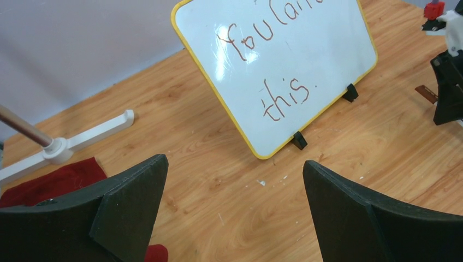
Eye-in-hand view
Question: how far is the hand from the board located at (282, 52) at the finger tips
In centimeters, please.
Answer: 30.4

